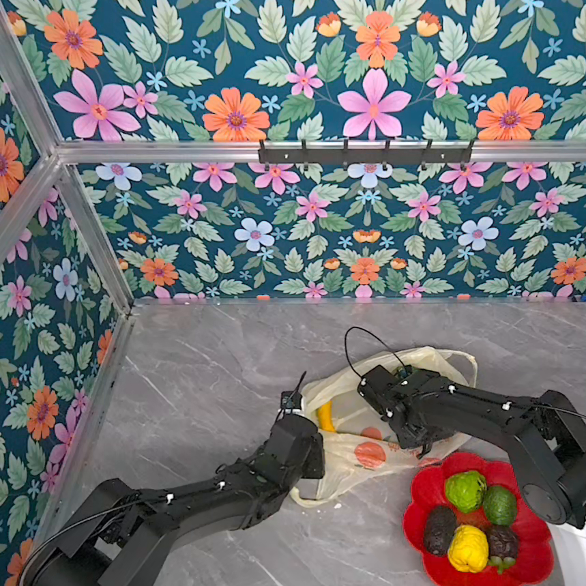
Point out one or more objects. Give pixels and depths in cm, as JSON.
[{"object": "black hook rail", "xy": [344, 157], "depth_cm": 92.6}]
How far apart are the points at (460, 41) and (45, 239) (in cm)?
82.6
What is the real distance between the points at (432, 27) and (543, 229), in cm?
51.0
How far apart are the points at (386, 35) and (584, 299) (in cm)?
80.3
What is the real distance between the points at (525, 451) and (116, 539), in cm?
43.6
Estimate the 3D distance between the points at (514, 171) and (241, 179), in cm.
55.0
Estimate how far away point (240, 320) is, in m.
1.200
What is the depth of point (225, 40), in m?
0.811
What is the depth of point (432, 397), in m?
0.699
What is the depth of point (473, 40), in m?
0.812
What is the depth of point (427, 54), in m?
0.831
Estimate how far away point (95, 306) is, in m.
1.155
